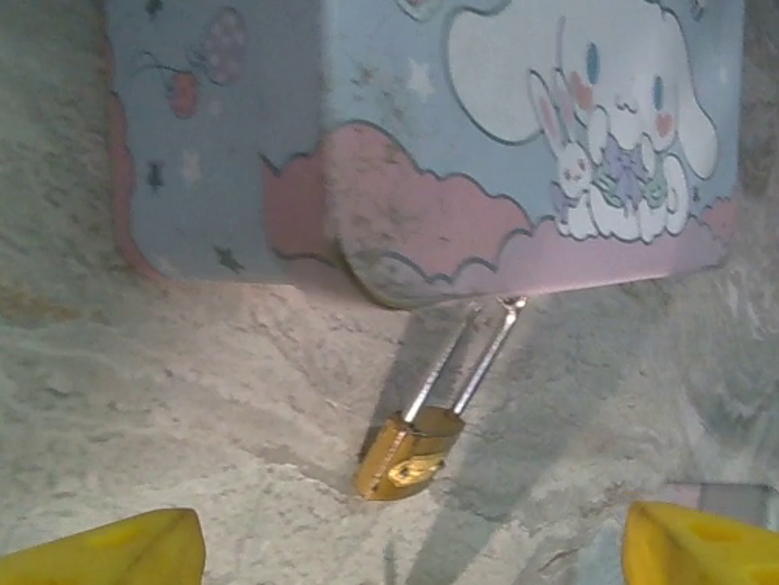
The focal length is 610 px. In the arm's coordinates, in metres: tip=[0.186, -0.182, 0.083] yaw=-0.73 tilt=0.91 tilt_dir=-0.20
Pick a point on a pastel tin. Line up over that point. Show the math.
Pastel tin: at (425, 91)
Spot straight below the gripper: (179, 452)
Error right in the image ≈ 0.000 m
Error up in the image ≈ 0.066 m
Image right, in the arm's axes = (cos(yaw), sin(yaw)) = (cos(-0.73), sin(-0.73)) = (0.745, -0.667)
Image up, in the arm's axes = (-sin(yaw), cos(yaw)) = (0.667, 0.745)
Move = error right × image right + error up × image up = 0.000 × (0.745, -0.667) + 0.066 × (0.667, 0.745) = (0.044, 0.049) m
Target = tip + move = (0.186, -0.182) + (0.044, 0.049) = (0.230, -0.133) m
Distance to move = √(0.044² + 0.049²) = 0.066 m
Lined up already (within 0.02 m)? 0.066 ≥ 0.02, so no
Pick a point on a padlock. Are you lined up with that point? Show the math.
Padlock: at (406, 456)
Spot straight below the gripper: (179, 452)
Error right in the image ≈ 0.058 m
Error up in the image ≈ -0.009 m
Image right, in the arm's axes = (cos(yaw), sin(yaw)) = (cos(-0.73), sin(-0.73)) = (0.745, -0.667)
Image up, in the arm's axes = (-sin(yaw), cos(yaw)) = (0.667, 0.745)
Move = error right × image right + error up × image up = 0.058 × (0.745, -0.667) + (-0.009) × (0.667, 0.745) = (0.037, -0.045) m
Target = tip + move = (0.186, -0.182) + (0.037, -0.045) = (0.223, -0.227) m
Distance to move = √(0.037² + (-0.045)²) = 0.058 m
Lined up (within 0.02 m)? 0.058 ≥ 0.02, so no
